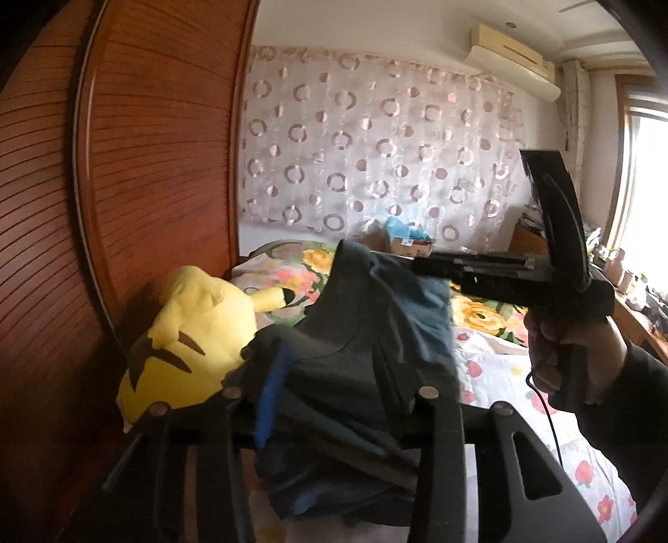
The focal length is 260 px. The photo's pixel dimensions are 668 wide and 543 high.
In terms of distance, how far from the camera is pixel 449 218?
6.009ft

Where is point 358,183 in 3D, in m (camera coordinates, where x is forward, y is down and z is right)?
(1.797, -0.694, 0.191)

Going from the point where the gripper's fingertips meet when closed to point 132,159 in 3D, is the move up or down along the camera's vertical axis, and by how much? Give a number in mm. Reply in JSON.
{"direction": "up", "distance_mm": 298}

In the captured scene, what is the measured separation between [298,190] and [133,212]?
1.507 metres

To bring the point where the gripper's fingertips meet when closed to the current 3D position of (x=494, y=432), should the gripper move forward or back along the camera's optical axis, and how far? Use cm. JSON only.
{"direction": "back", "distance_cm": 7.3}

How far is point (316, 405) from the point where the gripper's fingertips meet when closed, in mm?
41

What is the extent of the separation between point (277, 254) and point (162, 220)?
61.5 cm

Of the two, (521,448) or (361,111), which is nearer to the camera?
(521,448)

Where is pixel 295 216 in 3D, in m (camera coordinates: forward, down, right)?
(1.952, -0.472, -0.285)

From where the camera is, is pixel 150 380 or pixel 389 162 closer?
pixel 150 380

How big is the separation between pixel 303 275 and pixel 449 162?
4.729ft

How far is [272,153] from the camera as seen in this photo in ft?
5.657

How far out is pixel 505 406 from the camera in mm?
65

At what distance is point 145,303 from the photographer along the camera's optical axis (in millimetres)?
523

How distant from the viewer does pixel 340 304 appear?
0.747ft

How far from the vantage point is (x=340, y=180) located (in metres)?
1.793

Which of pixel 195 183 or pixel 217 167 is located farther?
pixel 217 167

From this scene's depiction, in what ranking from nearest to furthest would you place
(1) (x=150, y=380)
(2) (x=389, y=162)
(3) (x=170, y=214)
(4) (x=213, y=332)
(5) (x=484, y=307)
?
(1) (x=150, y=380)
(4) (x=213, y=332)
(3) (x=170, y=214)
(5) (x=484, y=307)
(2) (x=389, y=162)

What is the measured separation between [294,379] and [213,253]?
0.888 meters

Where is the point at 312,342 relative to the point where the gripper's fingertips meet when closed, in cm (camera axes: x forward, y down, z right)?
(5.1, 1.2, -1.4)

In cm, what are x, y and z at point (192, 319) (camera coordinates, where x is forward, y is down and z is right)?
(41.4, 7.7, -25.3)

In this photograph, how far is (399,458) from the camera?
0.383 ft

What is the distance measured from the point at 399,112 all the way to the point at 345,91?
1.359ft

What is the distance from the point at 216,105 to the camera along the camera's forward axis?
672 mm

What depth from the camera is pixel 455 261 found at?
191mm

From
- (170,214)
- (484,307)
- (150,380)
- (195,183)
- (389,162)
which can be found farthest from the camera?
(389,162)

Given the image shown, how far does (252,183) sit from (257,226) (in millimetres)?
361
